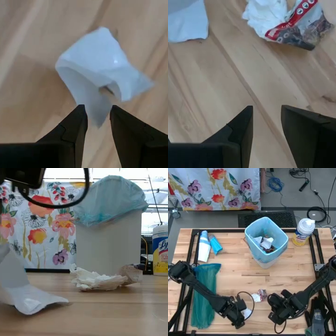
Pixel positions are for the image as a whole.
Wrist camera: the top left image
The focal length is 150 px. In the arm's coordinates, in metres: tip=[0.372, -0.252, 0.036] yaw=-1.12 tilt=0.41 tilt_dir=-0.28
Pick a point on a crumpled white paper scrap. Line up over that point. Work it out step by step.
Crumpled white paper scrap: at (98, 77)
Going straight down, the gripper lands at: (87, 105)
Error right in the image ≈ 0.008 m
Error up in the image ≈ 0.026 m
Image right, in the arm's axes = (cos(yaw), sin(yaw)) = (cos(-1.12), sin(-1.12)) = (0.436, -0.900)
Image up, in the arm's axes = (-sin(yaw), cos(yaw)) = (0.900, 0.436)
Move = error right × image right + error up × image up = 0.008 × (0.436, -0.900) + 0.026 × (0.900, 0.436) = (0.027, 0.004) m
Target = tip + move = (0.372, -0.252) + (0.027, 0.004) = (0.399, -0.248) m
Distance to move = √(0.027² + 0.004²) = 0.027 m
Lined up already (within 0.02 m)? 0.027 ≥ 0.02, so no
